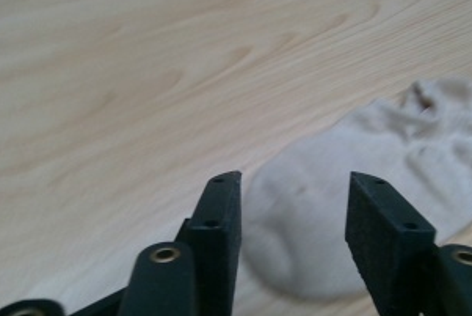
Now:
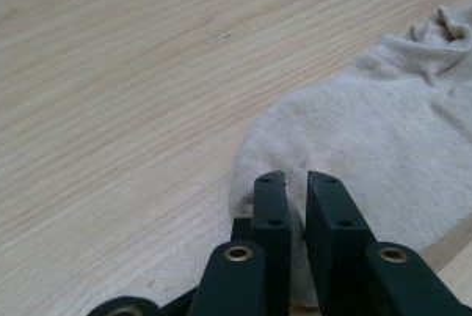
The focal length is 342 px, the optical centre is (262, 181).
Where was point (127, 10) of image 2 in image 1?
[236, 115]
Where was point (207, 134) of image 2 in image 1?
out of view
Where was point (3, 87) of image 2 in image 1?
[105, 214]
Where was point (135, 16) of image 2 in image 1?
[246, 126]
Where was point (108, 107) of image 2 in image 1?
hidden
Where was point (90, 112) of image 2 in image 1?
hidden
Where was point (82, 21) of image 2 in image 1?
[186, 124]
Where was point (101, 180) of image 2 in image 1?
out of view
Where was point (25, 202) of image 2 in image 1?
out of view
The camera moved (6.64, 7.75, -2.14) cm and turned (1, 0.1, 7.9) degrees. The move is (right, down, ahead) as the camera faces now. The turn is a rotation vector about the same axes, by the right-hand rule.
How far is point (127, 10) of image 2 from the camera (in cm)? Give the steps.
Same point in image 1: (236, 115)
Lens distortion: small
With the camera's turn undone = (236, 115) rotated by (-1, -0.1, -7.9) degrees = (227, 125)
Parallax in y = 125 − 10 = 115 px
Pixels from centre = 125 − 181 = -56 px
Depth = (focal length × move down − pixels from centre × move ahead) / parallax = (342 × 7.75 − (-56) × (-2.14)) / 115 = (2650.5 − 119.84) / 115 = 2530.66 / 115 = 22.0 cm
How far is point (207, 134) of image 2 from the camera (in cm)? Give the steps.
Same point in image 1: out of view, so can't triangulate
Depth ≈ 15.6 cm
